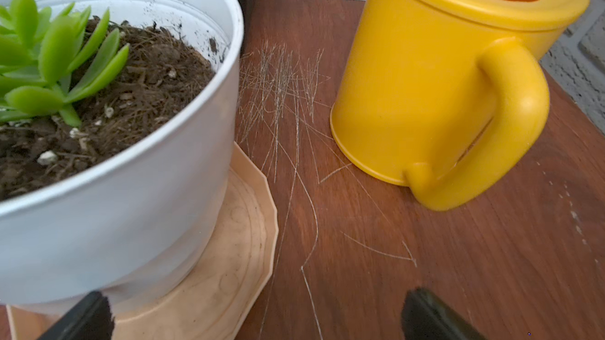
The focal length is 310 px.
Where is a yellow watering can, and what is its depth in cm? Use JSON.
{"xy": [440, 110], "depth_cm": 16.1}
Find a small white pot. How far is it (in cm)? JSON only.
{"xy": [114, 230], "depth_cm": 7.8}
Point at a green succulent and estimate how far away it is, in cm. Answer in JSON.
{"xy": [29, 51], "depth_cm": 12.2}
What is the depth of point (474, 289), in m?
0.163
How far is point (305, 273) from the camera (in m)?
0.163
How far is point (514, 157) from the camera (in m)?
0.124
